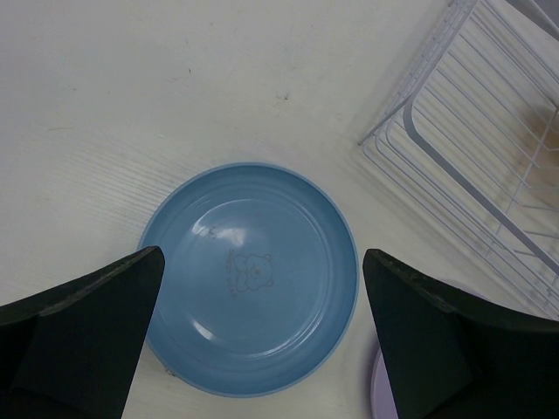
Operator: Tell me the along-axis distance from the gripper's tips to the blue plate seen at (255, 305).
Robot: 5.0 centimeters
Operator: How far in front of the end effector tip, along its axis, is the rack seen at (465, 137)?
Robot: 25.2 centimeters
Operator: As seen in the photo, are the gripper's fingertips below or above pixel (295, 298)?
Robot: above
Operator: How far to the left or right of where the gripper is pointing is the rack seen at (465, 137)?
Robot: right 23.3 centimeters
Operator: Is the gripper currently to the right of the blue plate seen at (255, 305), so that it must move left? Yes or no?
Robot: yes
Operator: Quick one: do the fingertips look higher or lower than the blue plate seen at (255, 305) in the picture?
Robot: higher
